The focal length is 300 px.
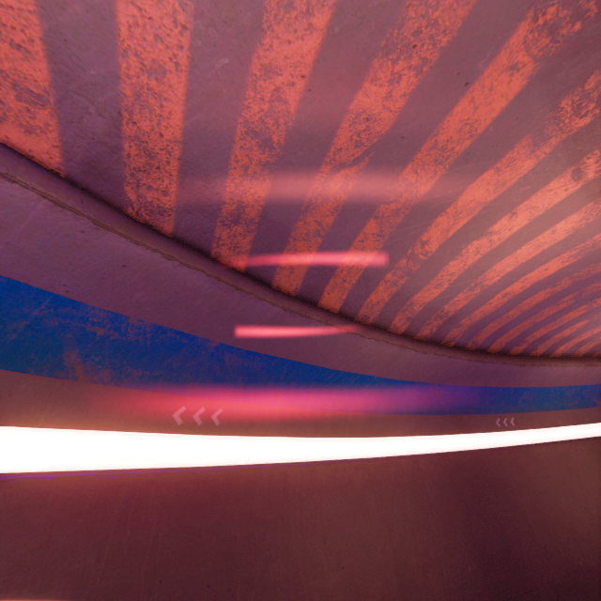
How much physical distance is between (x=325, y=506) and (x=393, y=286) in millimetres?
7297

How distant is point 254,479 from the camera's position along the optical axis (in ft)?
27.6

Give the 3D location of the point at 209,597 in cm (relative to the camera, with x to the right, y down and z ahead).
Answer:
(-198, 648, 655)

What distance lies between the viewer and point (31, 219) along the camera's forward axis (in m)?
4.54

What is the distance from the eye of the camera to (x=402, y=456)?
12719 mm

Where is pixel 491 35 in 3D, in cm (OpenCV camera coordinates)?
(266, -369, 418)

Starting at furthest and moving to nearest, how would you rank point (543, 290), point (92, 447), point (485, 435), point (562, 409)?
point (562, 409), point (485, 435), point (543, 290), point (92, 447)

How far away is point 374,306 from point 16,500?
9.23 metres

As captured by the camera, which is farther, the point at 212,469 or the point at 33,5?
the point at 212,469

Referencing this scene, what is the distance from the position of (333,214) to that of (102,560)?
8.11 metres

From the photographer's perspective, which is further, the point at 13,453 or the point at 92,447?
the point at 92,447

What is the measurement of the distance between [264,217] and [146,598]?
786cm

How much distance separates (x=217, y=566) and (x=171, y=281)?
21.7ft

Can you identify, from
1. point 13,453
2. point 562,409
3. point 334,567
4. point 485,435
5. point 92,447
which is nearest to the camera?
point 13,453

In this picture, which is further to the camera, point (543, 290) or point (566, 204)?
point (543, 290)

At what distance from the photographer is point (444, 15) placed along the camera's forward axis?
3.97 m

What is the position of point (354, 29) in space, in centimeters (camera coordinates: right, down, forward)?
(73, -364, 404)

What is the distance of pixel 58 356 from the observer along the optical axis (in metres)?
5.72

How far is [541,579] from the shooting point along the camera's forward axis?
12617 mm

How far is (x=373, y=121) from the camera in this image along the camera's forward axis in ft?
16.8

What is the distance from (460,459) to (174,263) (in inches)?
603

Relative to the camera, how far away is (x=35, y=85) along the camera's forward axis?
3.97 meters

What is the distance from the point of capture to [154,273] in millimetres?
5891
